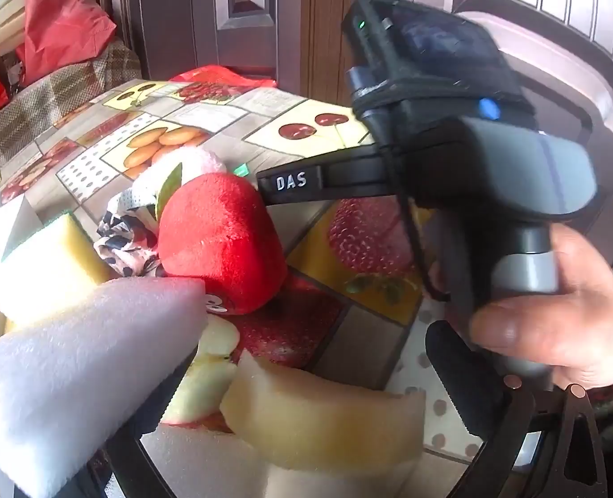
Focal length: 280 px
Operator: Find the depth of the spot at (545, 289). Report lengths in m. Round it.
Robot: 0.06 meters
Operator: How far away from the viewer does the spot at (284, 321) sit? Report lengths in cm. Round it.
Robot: 15 centimeters
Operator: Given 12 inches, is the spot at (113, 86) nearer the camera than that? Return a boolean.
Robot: False
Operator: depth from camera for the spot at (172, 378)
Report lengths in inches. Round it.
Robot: 3 inches
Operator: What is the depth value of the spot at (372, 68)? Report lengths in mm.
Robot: 87 millimeters
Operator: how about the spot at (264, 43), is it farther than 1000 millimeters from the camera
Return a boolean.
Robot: False
